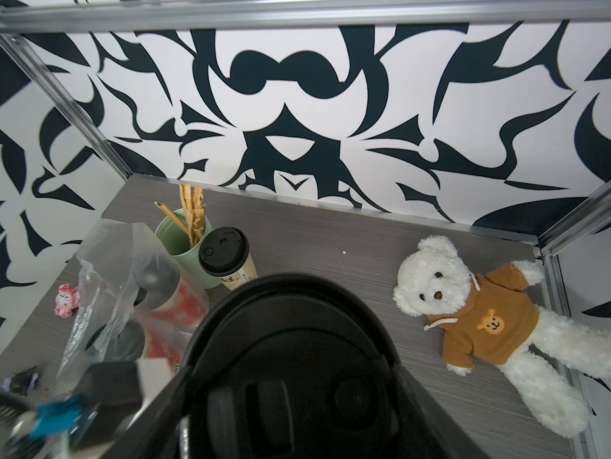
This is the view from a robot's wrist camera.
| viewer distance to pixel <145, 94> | 58.1 centimetres |
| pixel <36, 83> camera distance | 58.6 centimetres |
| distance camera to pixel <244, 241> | 44.2 centimetres |
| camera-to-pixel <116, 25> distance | 43.8 centimetres |
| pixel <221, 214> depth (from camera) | 70.9 centimetres |
